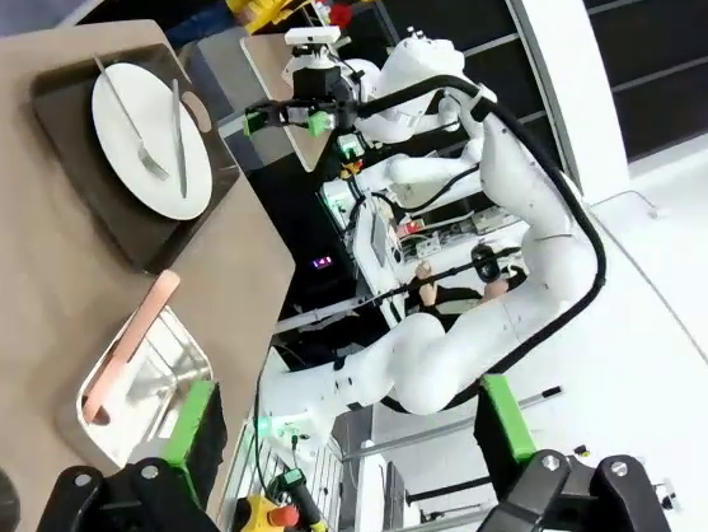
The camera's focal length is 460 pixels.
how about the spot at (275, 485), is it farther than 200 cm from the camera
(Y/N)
N
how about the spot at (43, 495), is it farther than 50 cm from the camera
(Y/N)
N
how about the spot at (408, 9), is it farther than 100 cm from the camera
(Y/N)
Y
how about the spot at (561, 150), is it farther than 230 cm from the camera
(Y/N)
Y
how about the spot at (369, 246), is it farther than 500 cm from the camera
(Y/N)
N
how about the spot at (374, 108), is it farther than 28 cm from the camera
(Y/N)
Y
